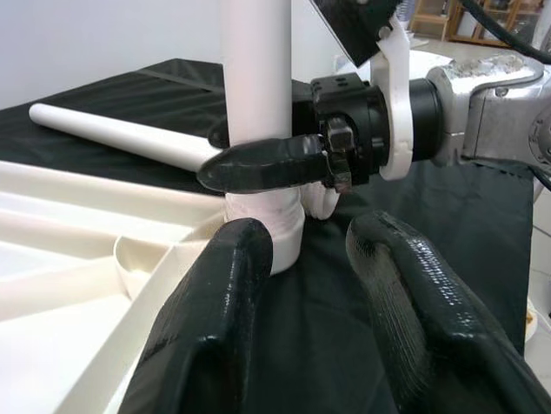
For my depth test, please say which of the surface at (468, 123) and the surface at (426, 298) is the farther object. The surface at (468, 123).
